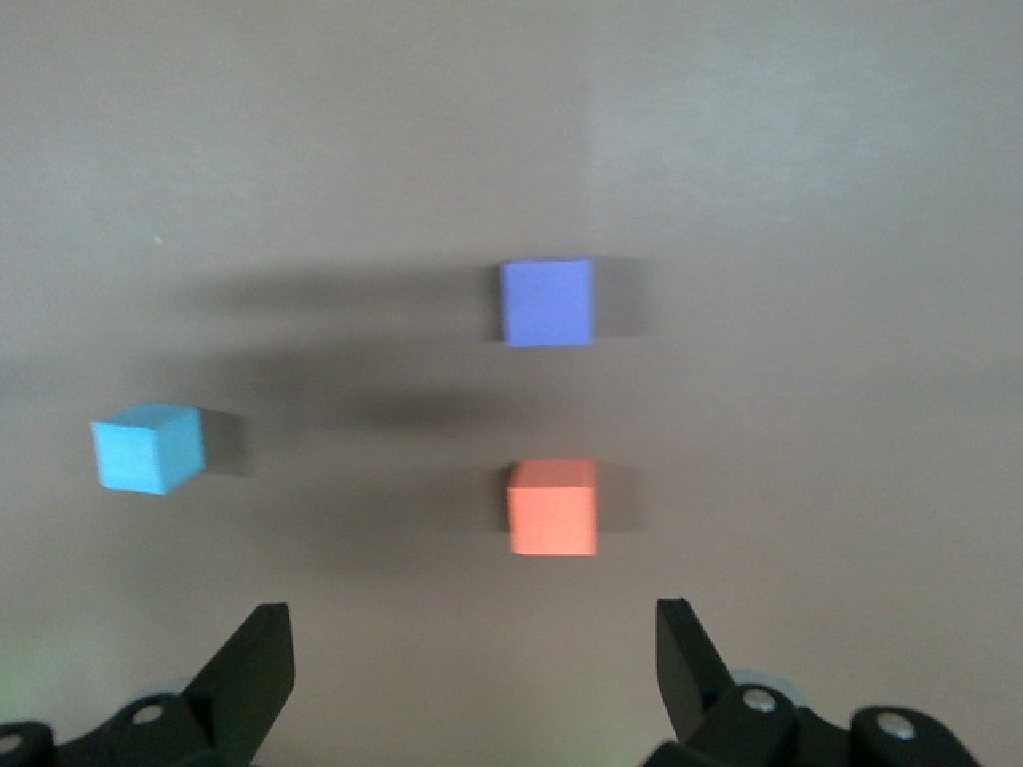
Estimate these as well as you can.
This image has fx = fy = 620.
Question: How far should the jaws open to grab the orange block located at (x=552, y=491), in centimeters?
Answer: 6.9 centimetres

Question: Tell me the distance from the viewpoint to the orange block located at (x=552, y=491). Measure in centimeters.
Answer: 48.9 centimetres

